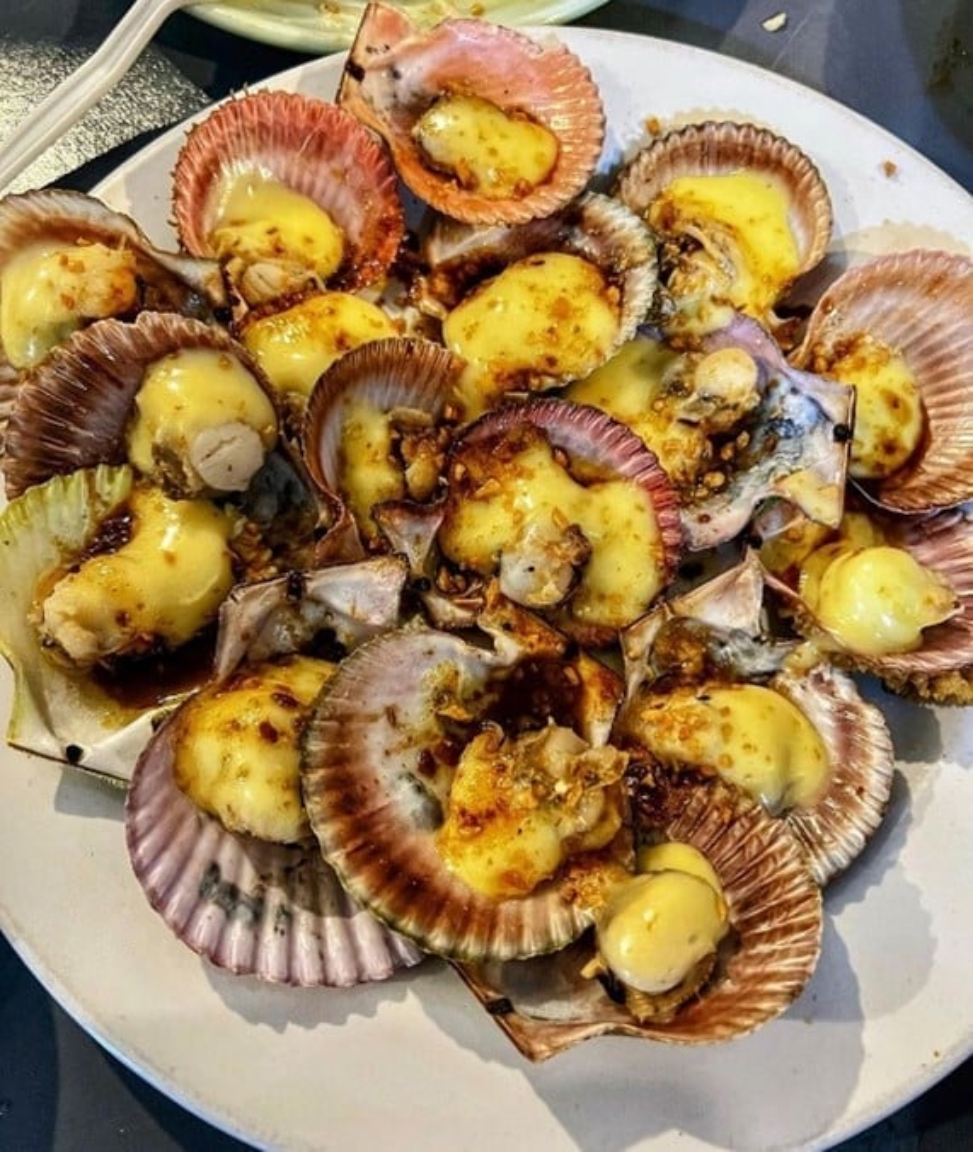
- Compute the depth of the scallop at (246, 866) in camera coordinates. Answer in cm.
- around 36.0 cm
- How much extra depth does the surface at (358, 150) have over the surface at (234, 748), in cm?
- around 5.4 cm
- From the camera, how far is the surface at (363, 760), in cm?
- around 35.0 cm
- Give me the direct distance from the surface at (358, 150) to the scallop at (246, 866). Answer in cm.
- around 15.9 cm
